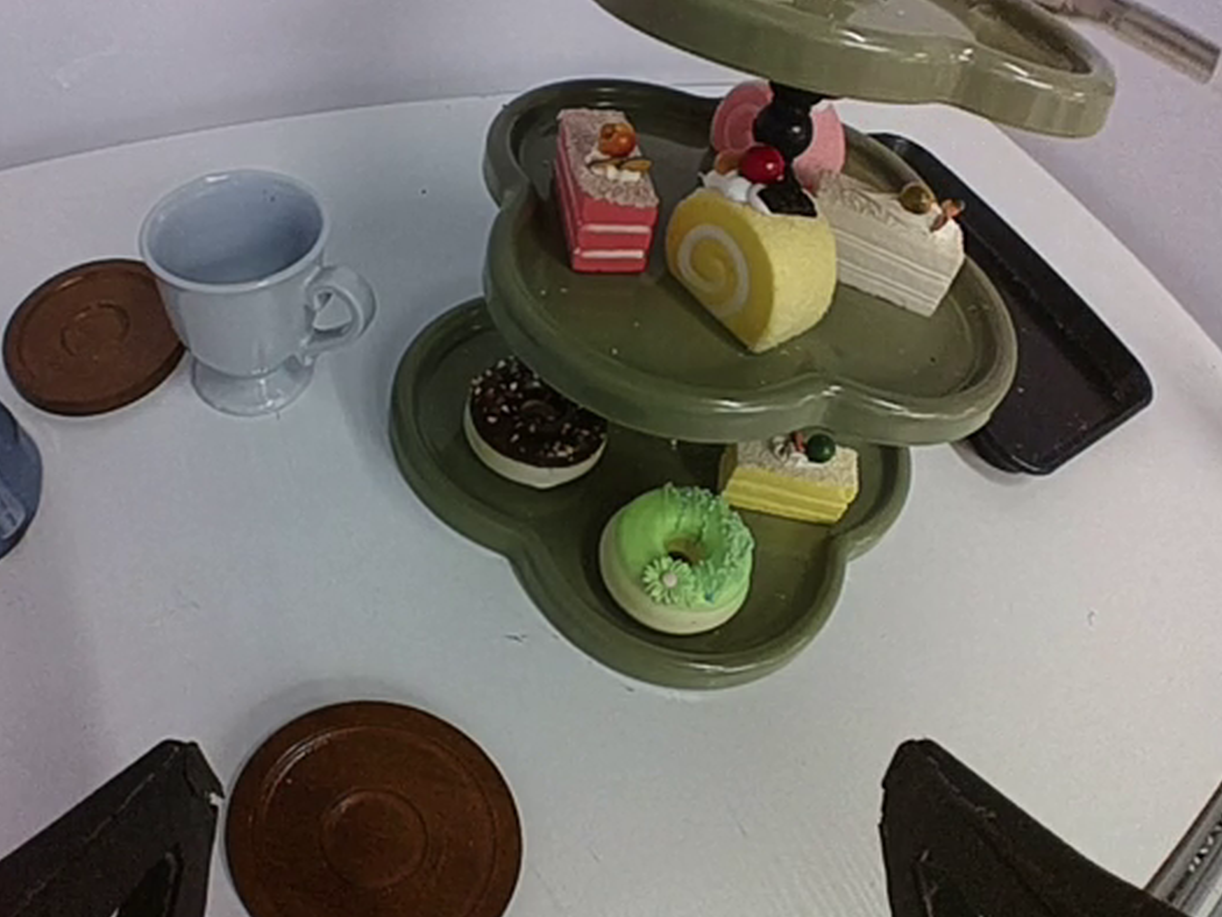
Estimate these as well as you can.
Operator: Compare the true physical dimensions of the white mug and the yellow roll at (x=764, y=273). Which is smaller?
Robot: the yellow roll
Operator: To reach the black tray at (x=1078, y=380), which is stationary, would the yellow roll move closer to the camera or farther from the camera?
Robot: farther
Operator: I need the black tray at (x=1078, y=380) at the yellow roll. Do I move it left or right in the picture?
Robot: left
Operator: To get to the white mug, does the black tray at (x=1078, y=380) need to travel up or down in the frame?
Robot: up
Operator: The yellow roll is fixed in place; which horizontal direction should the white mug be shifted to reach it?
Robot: right
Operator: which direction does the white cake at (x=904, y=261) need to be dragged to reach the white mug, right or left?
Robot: left
